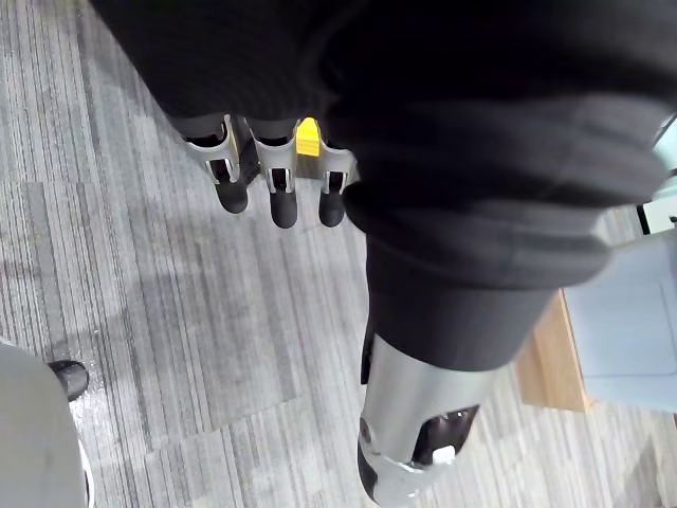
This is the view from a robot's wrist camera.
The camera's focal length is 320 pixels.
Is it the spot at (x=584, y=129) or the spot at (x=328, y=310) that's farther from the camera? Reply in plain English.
That's the spot at (x=328, y=310).
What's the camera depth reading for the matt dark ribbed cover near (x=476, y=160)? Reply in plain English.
52 mm from the camera.
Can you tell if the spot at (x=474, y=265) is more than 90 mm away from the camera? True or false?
false
